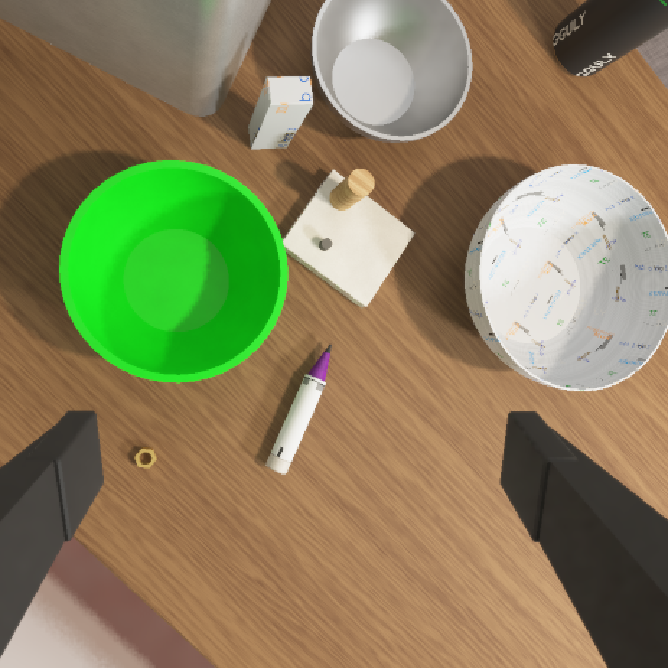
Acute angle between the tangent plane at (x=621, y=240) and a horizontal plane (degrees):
62
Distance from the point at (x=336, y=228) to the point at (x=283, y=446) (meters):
0.164
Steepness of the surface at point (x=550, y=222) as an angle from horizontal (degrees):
41
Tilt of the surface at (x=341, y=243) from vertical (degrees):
90
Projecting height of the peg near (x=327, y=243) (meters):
0.009
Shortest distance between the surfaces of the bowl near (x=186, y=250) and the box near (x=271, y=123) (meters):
0.044
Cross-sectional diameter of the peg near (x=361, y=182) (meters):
0.018
